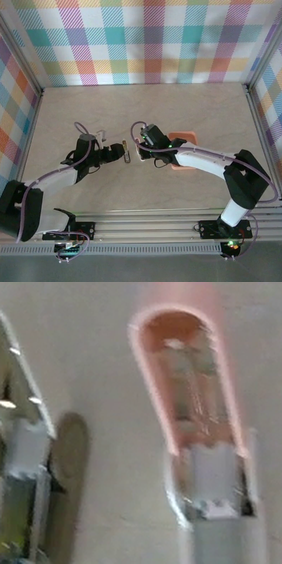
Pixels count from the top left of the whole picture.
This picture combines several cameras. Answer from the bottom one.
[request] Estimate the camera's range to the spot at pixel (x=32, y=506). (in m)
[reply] Estimated at 0.190 meters.
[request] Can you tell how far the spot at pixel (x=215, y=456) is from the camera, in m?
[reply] I'd say 0.171 meters.
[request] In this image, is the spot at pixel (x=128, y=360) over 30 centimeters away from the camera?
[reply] no
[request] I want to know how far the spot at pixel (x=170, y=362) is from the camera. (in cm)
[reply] I'd say 14.9 centimeters.
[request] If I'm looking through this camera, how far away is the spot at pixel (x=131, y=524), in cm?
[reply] 19.7 centimeters, roughly.
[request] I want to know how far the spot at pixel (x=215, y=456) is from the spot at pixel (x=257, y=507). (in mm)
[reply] It comes to 25 millimeters.
